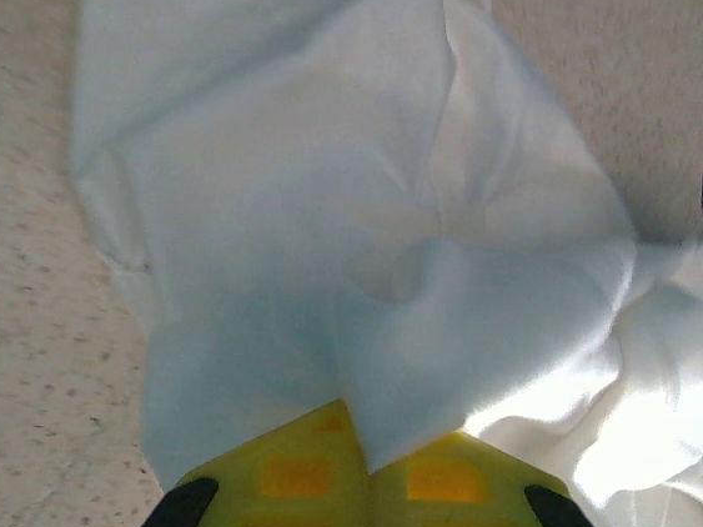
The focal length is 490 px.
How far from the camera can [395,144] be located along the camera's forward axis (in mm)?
244

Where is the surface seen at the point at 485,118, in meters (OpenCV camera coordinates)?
(0.074, -0.080, 0.264)

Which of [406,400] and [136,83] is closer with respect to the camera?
[406,400]

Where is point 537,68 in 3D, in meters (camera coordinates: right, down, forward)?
(0.110, -0.116, 0.281)

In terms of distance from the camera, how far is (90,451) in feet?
0.677

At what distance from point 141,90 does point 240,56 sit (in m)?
0.047

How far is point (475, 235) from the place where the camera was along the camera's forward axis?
0.843 ft

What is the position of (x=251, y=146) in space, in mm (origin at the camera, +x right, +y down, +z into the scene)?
(-45, -53, 219)

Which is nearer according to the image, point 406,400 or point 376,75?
point 406,400

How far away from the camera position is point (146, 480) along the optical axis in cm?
21.2

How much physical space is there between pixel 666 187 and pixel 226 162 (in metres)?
0.279

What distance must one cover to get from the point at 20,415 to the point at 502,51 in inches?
11.50

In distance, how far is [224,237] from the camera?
21.3cm

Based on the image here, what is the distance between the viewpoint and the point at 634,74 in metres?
0.306

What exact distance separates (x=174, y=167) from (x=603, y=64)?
0.265 meters

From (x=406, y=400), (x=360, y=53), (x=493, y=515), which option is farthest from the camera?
(x=360, y=53)

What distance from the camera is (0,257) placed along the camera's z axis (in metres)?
0.199

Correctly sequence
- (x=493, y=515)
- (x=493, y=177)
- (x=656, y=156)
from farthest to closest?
(x=656, y=156) > (x=493, y=177) > (x=493, y=515)

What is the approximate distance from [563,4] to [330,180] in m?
0.196

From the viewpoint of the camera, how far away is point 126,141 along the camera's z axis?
208 millimetres

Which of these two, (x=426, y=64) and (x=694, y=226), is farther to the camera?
(x=694, y=226)

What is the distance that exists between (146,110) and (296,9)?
0.288ft

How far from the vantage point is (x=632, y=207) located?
301 mm
